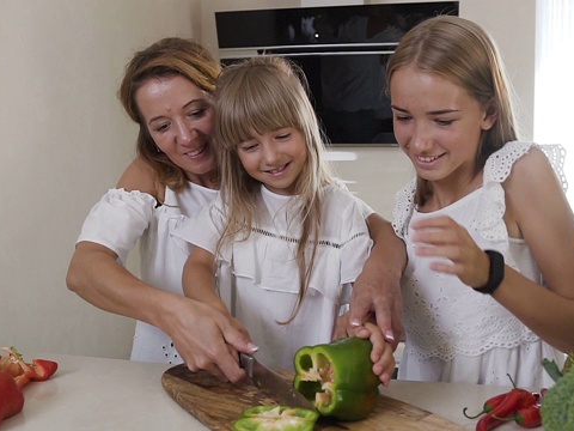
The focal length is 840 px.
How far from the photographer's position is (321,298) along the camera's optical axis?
180cm

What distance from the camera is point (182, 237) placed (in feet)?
5.98

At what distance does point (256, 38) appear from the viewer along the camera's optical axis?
4.01m

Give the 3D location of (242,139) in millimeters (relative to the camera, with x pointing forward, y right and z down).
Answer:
(1684, -89, -151)

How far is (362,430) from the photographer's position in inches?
49.8

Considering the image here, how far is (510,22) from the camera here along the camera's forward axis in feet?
12.9

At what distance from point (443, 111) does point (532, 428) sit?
1.89 ft

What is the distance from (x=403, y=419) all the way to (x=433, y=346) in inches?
17.5

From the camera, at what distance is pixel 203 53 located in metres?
1.94

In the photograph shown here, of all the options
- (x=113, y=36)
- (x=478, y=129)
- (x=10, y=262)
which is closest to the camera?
(x=478, y=129)

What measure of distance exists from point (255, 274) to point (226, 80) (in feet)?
1.34

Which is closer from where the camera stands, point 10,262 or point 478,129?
point 478,129

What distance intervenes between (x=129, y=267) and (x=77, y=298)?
1.75 ft

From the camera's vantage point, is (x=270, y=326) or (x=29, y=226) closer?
(x=270, y=326)

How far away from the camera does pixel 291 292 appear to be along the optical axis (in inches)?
69.8

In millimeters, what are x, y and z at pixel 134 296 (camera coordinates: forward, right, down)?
(1611, -291, 154)

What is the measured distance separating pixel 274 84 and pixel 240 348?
558mm

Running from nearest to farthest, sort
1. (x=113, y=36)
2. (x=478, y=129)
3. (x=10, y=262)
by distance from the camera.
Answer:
(x=478, y=129), (x=10, y=262), (x=113, y=36)

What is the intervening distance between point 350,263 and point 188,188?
459 mm

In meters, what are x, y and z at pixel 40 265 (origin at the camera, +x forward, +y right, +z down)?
(2.95, -0.86, 0.17)

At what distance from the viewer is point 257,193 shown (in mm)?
1828

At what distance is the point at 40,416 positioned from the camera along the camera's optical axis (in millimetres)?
1411

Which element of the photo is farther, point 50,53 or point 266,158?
point 50,53
